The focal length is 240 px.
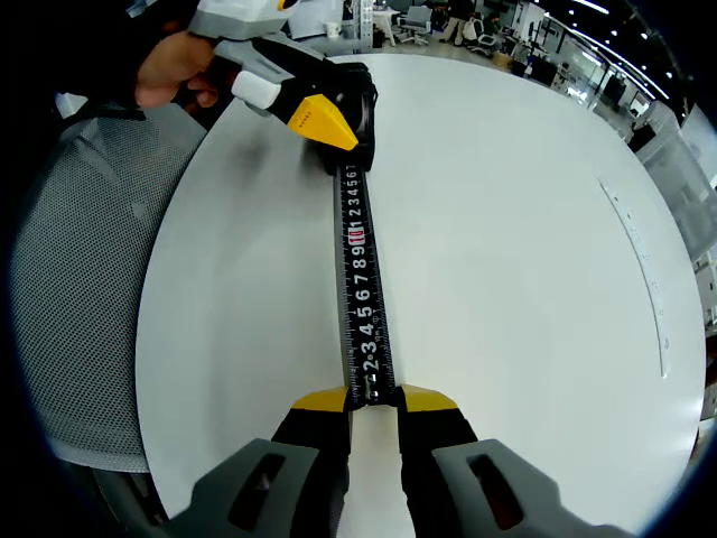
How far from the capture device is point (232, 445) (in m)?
0.109

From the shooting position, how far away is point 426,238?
0.541ft

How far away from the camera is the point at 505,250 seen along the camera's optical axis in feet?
0.528

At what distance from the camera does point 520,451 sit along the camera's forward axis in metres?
0.103

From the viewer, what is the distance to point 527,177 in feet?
0.642

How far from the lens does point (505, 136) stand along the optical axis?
0.226m

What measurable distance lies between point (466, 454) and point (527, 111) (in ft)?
1.574

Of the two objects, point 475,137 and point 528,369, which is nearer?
point 528,369

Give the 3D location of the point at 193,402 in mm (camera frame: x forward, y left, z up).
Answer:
(118, 124, -91)

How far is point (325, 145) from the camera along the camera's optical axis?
6.76 inches

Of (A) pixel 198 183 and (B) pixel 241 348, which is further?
(A) pixel 198 183

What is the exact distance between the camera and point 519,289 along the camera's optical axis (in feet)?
0.488

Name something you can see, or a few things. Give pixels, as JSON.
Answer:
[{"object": "grey mesh chair", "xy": [78, 291]}]

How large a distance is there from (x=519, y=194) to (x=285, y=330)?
0.231m

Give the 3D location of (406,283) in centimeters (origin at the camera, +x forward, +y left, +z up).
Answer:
(15.2, -2.5, -0.5)

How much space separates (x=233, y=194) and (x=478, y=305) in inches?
8.86

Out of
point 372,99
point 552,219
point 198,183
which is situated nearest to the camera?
point 372,99

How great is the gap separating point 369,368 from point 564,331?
0.153 meters
